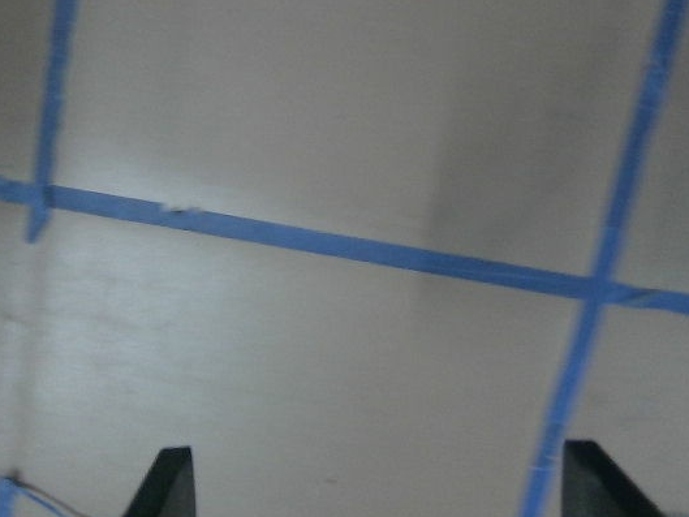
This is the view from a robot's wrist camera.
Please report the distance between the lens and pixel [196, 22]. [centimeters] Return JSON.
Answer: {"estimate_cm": 24.6}
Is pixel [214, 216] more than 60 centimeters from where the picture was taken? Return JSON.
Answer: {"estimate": false}
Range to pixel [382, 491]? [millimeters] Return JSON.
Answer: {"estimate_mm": 285}
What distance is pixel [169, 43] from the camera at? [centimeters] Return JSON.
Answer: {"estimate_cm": 24.8}
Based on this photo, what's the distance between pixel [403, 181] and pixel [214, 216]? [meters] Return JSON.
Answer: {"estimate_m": 0.083}
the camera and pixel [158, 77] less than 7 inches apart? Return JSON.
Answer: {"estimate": false}
